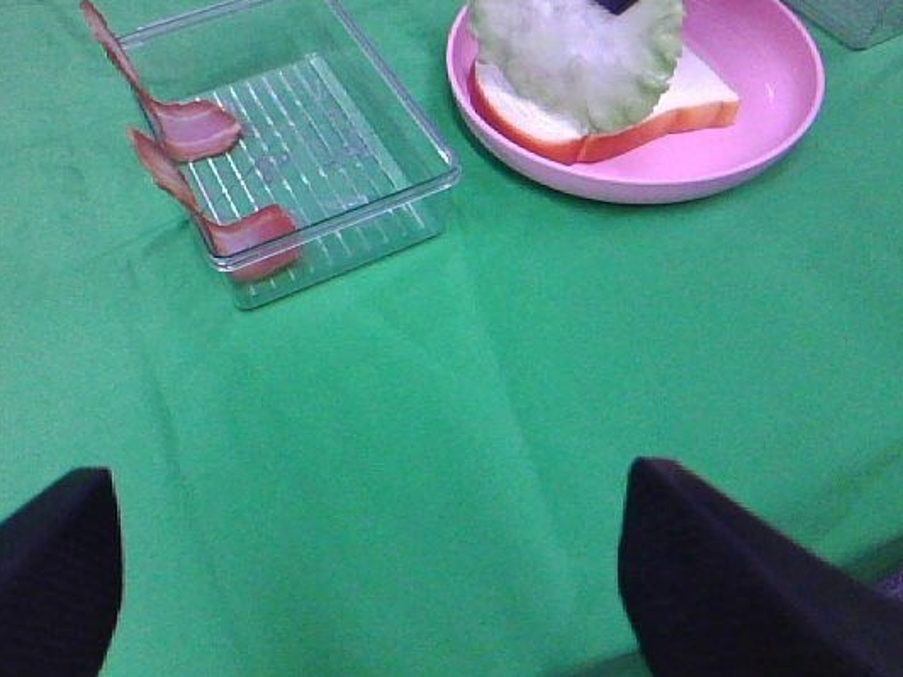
**Question:** Are my fingertips within 60 cm of the lettuce? Write 1 for yes and 0 for no.
**Answer:** 1

**Question:** How much space is there between your fingertips and the bread slice near [696, 102]?
**Answer:** around 42.1 cm

**Question:** from the fingertips, is the bacon near [194, 128] under 20 cm away
Write 1 for yes and 0 for no.
**Answer:** 0

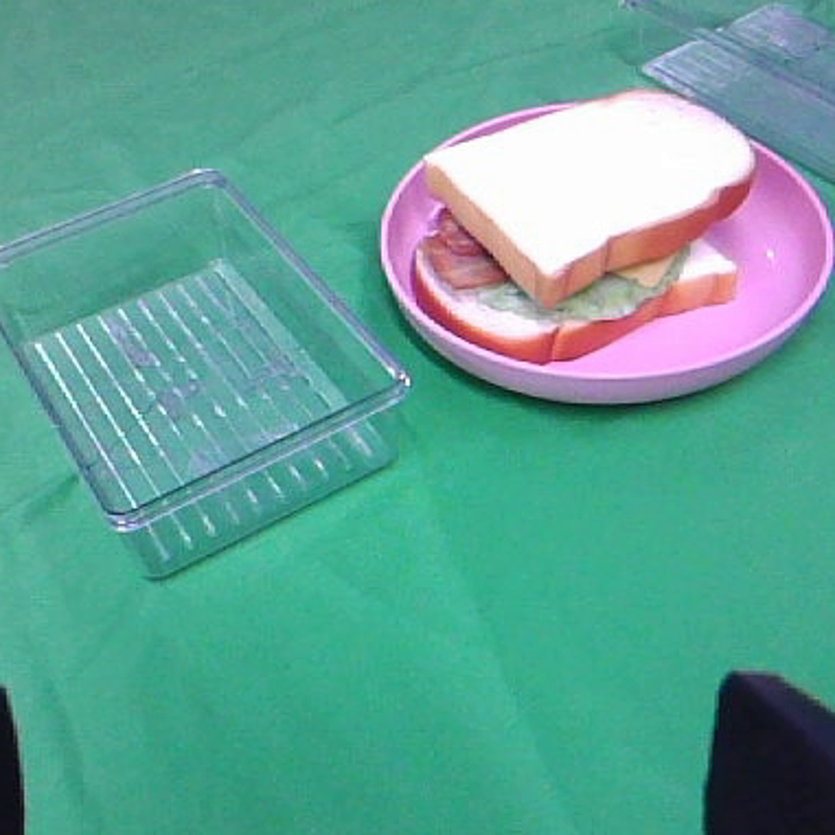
**Question:** Are my fingertips within 84 cm of the bread slice near [590, 189]? Write 1 for yes and 0 for no.
**Answer:** 1

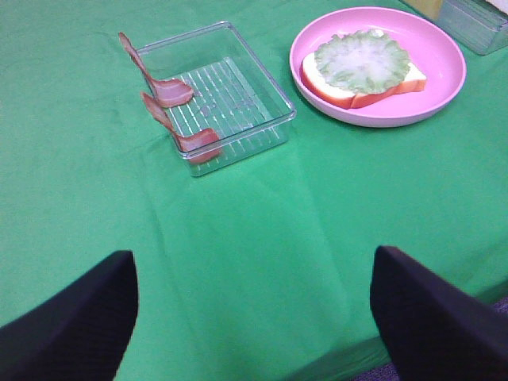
**Question:** Are my fingertips within 16 cm of the bread slice? Write 1 for yes and 0 for no.
**Answer:** 0

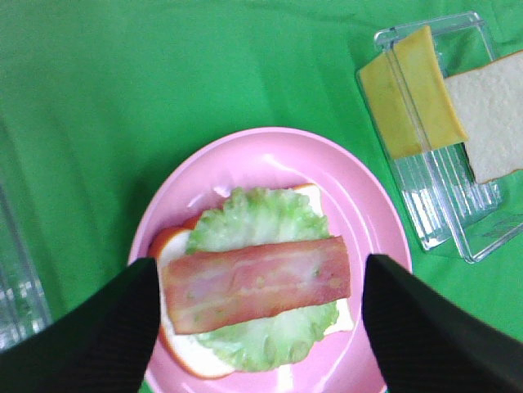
**Question:** Are my fingertips within 9 cm of the lettuce? Write 1 for yes and 0 for no.
**Answer:** 0

